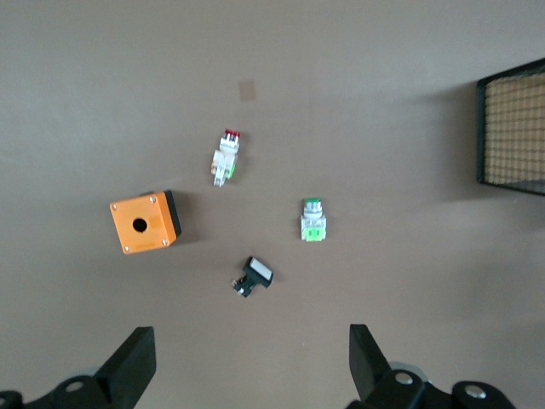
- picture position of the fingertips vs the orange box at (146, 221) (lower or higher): lower
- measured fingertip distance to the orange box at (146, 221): 35.6 cm
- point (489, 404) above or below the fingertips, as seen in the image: below
